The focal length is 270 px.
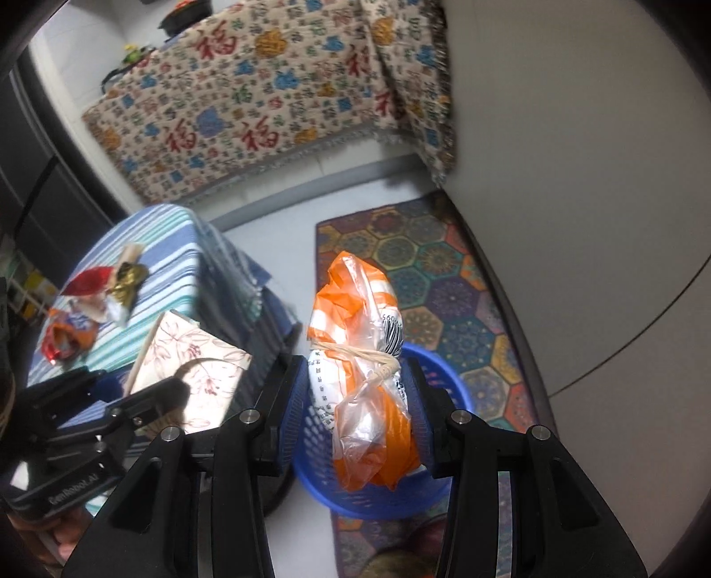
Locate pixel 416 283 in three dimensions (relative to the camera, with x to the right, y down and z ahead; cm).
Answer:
(17.2, -2.7, 72.2)

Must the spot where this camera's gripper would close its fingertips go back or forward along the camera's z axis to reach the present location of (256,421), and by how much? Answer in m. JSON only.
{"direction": "back", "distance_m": 0.057}

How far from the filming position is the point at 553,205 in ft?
0.92

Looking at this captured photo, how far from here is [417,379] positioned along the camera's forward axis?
3.88 inches

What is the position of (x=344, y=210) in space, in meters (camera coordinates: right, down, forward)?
(-0.030, -0.300, 0.953)

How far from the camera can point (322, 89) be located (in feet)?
2.09

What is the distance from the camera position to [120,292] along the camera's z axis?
0.24 metres

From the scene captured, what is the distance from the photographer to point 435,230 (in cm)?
80.9

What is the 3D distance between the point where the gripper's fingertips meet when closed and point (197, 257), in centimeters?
24.4

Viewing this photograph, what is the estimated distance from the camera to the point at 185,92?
524mm

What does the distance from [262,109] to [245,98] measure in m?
0.07

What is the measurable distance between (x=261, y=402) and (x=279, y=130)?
867mm

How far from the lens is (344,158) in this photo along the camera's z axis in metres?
0.88

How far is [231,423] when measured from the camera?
70mm

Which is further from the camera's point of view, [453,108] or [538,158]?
[453,108]

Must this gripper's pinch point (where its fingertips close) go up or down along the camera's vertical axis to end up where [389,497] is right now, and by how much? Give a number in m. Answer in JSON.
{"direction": "down", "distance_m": 0.281}

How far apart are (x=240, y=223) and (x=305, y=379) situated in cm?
108.4

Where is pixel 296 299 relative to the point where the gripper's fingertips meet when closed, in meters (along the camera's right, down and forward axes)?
(-0.167, -0.020, 0.661)

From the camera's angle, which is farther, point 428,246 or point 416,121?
point 428,246

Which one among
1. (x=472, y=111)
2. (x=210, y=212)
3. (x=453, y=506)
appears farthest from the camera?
(x=210, y=212)

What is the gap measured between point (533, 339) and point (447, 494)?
13.30 inches

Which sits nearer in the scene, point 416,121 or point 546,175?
point 546,175

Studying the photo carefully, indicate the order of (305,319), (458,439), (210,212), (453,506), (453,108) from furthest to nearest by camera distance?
(210,212)
(305,319)
(453,108)
(458,439)
(453,506)

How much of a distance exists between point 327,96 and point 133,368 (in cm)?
83.4

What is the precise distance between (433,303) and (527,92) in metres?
0.54

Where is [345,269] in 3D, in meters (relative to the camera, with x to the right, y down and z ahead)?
(-0.004, -0.011, 0.129)

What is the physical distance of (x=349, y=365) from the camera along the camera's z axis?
4.39 inches
